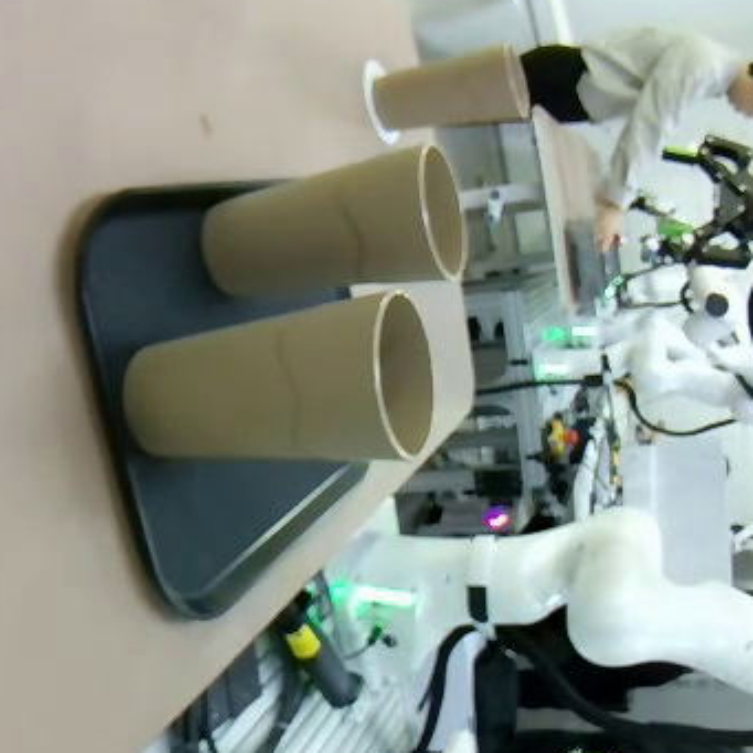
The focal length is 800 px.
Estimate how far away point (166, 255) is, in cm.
47.7
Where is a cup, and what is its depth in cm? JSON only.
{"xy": [380, 217], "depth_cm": 44.2}
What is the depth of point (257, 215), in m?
0.48
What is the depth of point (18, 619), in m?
0.37
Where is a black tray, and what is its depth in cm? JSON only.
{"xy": [213, 520], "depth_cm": 51.6}
